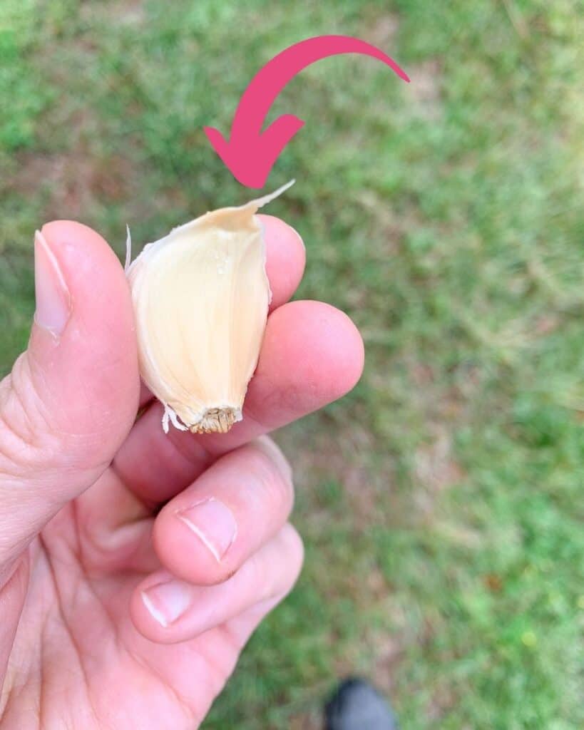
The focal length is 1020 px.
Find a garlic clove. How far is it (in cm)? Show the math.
Position in the image: (203, 316)
Edges: (187, 428), (216, 211)
Size in the image = √((216 - 187)² + (428 - 211)²) = 219 px
Actual size ≈ 3.2 cm
Depth = focal length · actual size / size in the image = 1020 · 3.2 / 219 = 14.9 cm
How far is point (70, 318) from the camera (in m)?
0.134
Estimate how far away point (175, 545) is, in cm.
16.2
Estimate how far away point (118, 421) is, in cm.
14.4
